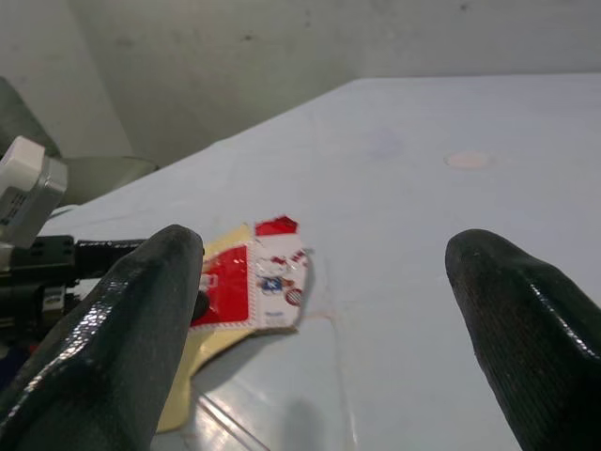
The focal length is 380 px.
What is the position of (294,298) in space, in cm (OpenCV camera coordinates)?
(-0.3, 5.4, 26.8)

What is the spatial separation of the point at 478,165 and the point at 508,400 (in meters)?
0.369

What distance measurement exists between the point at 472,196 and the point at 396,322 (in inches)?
6.81

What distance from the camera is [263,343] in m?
0.239

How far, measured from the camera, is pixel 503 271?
0.075 m

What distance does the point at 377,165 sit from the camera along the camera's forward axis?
440 mm

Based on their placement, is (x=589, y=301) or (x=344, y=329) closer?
(x=589, y=301)

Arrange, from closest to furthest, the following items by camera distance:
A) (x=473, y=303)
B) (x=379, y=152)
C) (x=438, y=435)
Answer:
1. (x=473, y=303)
2. (x=438, y=435)
3. (x=379, y=152)

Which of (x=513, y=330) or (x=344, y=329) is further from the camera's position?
(x=344, y=329)

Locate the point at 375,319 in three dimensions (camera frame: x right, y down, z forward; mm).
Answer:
(48, 62, 239)

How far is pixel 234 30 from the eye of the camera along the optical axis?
1.051 m

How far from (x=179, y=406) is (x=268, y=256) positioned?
0.126m

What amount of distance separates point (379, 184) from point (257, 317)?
0.688 ft

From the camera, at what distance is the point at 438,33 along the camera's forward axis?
827 millimetres

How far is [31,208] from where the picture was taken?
0.181m

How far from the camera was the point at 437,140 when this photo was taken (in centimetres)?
47.6

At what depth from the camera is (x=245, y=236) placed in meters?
0.327

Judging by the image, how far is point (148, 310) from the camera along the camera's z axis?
2.64 inches

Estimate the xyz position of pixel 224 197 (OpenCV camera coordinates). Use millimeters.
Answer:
(-85, -26, 435)

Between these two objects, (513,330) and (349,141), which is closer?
(513,330)

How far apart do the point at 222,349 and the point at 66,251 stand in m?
0.108

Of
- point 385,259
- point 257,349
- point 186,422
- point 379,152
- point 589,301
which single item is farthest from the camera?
point 379,152

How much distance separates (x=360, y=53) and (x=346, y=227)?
688mm
